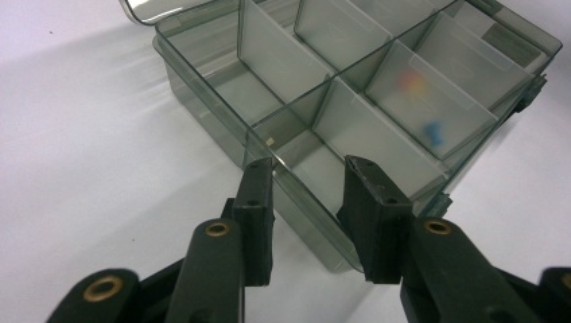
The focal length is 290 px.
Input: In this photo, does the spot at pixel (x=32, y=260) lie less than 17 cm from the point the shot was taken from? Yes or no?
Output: yes
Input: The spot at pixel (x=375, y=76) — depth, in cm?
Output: ~17.0 cm
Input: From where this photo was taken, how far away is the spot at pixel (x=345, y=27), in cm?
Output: ~16.7 cm
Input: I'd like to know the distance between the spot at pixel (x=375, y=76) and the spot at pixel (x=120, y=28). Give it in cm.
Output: ~15.4 cm
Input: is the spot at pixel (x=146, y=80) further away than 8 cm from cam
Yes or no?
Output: yes
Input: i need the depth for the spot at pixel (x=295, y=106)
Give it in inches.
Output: ~4.8 in
